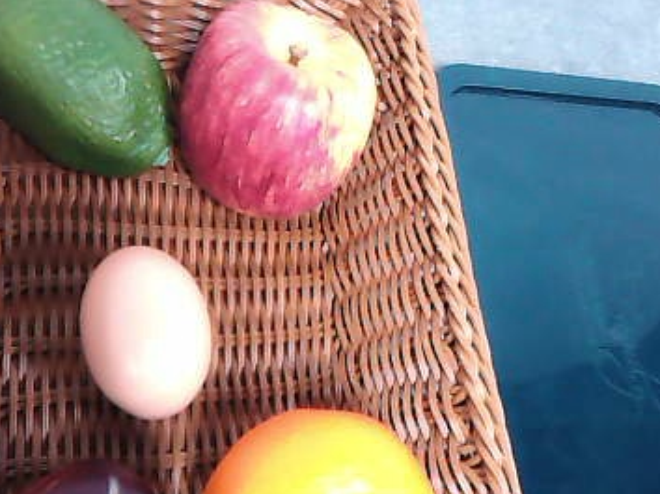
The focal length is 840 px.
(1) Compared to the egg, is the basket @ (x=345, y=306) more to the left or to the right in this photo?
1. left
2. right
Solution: 2
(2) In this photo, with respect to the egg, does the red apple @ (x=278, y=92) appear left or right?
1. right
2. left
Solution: 1
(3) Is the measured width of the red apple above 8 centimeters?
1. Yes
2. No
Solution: 2
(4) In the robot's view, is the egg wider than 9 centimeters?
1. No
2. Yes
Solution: 1
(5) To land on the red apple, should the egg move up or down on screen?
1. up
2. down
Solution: 1
